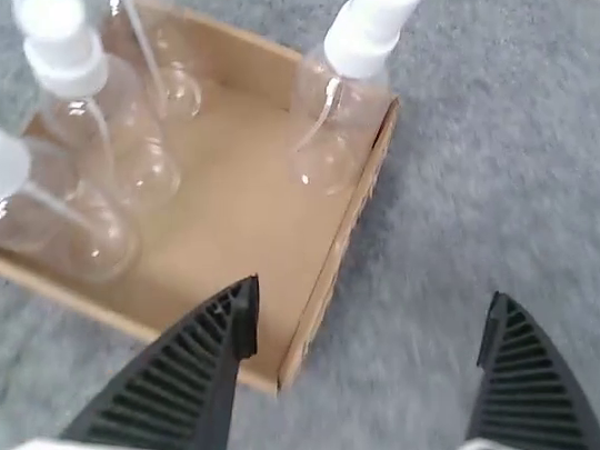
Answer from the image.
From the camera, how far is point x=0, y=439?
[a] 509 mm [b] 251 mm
b
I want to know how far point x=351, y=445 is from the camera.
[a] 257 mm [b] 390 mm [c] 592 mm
a
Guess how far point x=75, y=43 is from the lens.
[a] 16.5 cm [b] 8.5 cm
a
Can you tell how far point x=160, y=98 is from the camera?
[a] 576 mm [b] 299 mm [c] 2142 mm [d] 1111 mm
b
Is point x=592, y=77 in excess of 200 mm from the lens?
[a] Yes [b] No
a
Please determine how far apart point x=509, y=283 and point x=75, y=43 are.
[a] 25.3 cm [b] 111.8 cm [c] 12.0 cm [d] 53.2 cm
a
